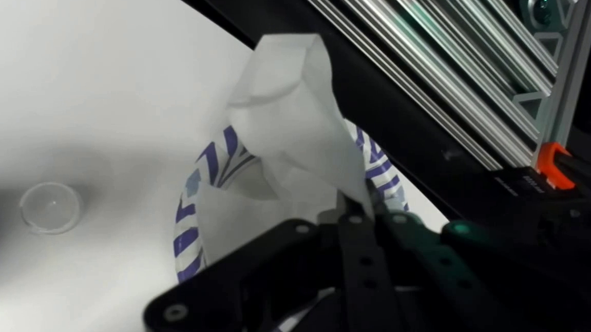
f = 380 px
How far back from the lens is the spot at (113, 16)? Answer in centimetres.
21.3 cm from the camera.
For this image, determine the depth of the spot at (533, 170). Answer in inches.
It's roughly 12.2 in from the lens.
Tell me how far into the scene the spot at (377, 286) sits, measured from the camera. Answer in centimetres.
Roughly 8.9 cm from the viewpoint.
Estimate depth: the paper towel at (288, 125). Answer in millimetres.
Roughly 158 mm from the viewpoint.
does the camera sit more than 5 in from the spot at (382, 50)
yes
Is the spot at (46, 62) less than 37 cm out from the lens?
yes
